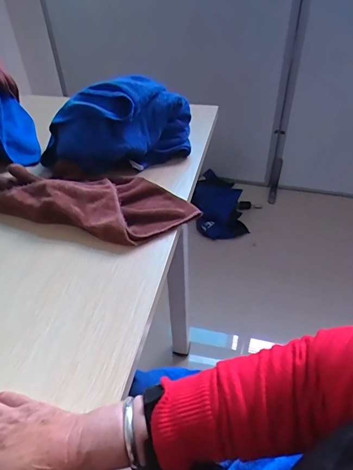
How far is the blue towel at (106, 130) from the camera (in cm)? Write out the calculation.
Opposite edges: (49, 129), (191, 119)
True span: about 27.1 cm
Span in the image = sqrt((191 - 49)^2 + (129 - 119)^2) = 142 px
Focal length: about 370 px
Distance = focal length * true span / span in the image = 370 * 27.1 / 142 = 70.6 cm
